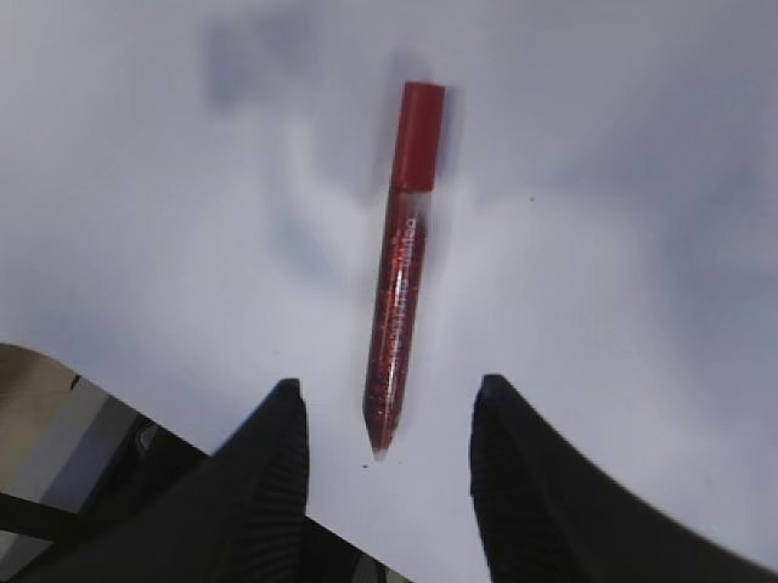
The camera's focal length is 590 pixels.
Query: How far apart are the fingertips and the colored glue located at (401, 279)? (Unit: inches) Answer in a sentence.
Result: Measured at the fingertips, my distance to the colored glue located at (401, 279) is 3.0 in.
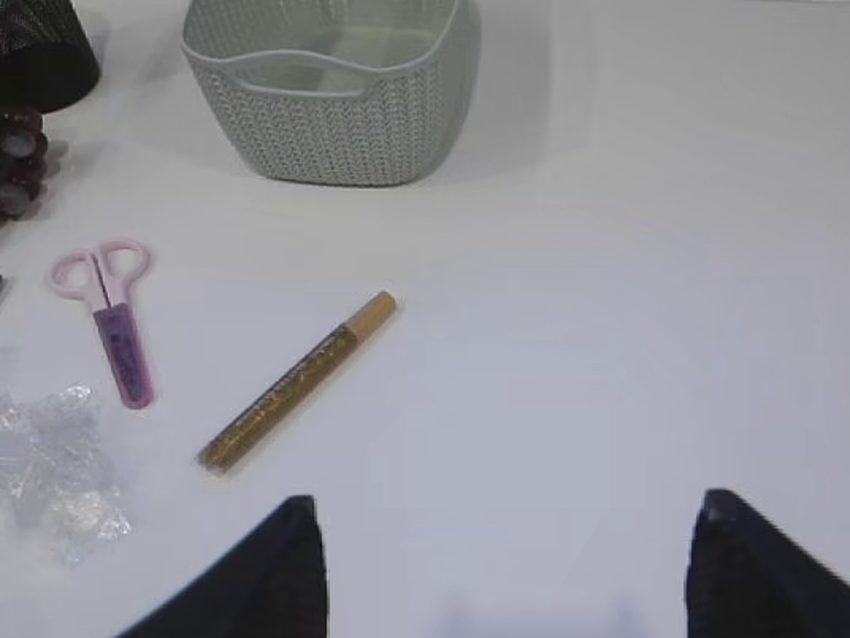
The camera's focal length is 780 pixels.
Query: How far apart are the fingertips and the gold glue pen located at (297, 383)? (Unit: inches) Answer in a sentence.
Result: Measured at the fingertips, my distance to the gold glue pen located at (297, 383) is 11.4 in.
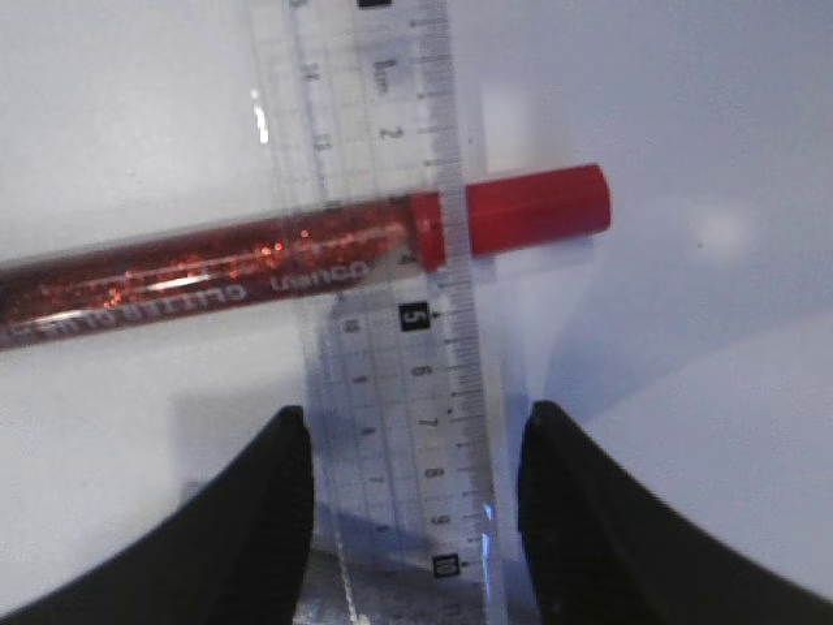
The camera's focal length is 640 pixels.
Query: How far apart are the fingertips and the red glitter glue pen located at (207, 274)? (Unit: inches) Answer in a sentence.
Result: Measured at the fingertips, my distance to the red glitter glue pen located at (207, 274) is 1.8 in.
